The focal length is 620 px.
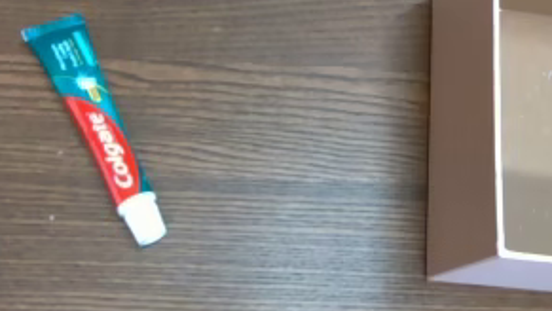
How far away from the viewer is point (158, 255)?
33.8cm

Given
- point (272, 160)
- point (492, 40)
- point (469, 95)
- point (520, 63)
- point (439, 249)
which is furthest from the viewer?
point (520, 63)

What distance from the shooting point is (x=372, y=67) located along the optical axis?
1.248ft

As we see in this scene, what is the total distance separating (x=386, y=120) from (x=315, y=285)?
0.353 ft

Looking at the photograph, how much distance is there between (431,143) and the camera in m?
0.360

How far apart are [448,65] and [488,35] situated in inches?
2.28

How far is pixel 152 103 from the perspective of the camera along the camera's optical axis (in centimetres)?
36.3

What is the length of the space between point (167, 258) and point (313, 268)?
0.262 ft

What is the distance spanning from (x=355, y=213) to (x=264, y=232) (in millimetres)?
53

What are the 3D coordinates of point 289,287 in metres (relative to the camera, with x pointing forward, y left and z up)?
(0.338, -0.008, -0.072)

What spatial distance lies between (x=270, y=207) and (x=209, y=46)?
10.5 centimetres

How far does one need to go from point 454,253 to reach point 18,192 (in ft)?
0.766

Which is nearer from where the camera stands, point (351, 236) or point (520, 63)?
point (351, 236)

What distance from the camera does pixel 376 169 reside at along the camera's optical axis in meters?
0.362

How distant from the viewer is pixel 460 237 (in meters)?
0.296

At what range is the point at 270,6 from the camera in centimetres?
38.7

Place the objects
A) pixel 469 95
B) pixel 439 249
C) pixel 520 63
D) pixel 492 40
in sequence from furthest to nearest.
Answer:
1. pixel 520 63
2. pixel 439 249
3. pixel 469 95
4. pixel 492 40

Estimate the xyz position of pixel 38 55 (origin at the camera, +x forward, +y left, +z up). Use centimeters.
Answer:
(35.4, 13.3, 5.6)

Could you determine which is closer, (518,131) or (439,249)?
(439,249)

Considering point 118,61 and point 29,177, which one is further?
point 118,61

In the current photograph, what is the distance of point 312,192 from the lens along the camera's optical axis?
1.164ft

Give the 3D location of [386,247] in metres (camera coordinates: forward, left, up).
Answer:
(0.349, -0.063, -0.052)

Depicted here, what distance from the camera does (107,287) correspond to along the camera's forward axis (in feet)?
1.088
